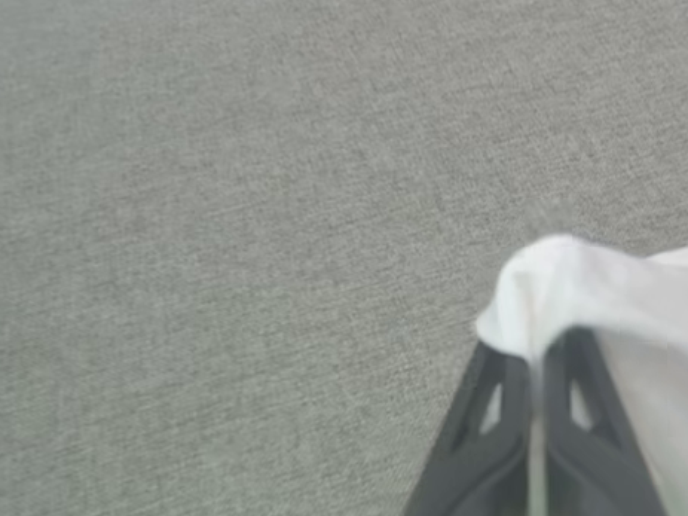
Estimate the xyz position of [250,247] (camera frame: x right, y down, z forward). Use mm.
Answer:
(-24, -3, 214)

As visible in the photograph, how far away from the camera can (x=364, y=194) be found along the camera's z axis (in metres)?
0.216

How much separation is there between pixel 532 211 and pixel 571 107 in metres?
0.045

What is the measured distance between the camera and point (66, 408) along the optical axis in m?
0.196

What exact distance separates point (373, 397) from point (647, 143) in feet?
0.355

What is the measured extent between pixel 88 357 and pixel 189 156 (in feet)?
0.233

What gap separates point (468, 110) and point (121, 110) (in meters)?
0.116

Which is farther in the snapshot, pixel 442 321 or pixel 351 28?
pixel 351 28

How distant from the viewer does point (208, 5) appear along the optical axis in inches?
12.09

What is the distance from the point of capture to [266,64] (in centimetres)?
27.0

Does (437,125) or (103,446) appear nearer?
(103,446)

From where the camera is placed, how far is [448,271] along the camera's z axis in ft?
0.628

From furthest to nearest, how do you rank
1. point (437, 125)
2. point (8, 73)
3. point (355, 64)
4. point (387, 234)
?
point (8, 73) → point (355, 64) → point (437, 125) → point (387, 234)

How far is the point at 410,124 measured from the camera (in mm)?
231

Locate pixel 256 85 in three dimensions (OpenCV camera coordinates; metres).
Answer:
(-0.027, -0.057, 0.262)

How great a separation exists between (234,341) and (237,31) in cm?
13.8

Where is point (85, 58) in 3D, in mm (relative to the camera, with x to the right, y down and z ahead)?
(-89, -71, 300)

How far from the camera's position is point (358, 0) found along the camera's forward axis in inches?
11.22

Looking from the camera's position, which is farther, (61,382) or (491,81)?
(491,81)

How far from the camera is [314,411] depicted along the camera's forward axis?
0.177 m

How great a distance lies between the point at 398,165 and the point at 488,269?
0.158 ft

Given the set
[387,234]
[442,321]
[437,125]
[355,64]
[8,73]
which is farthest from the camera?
[8,73]

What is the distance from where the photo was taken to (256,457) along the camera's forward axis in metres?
0.174
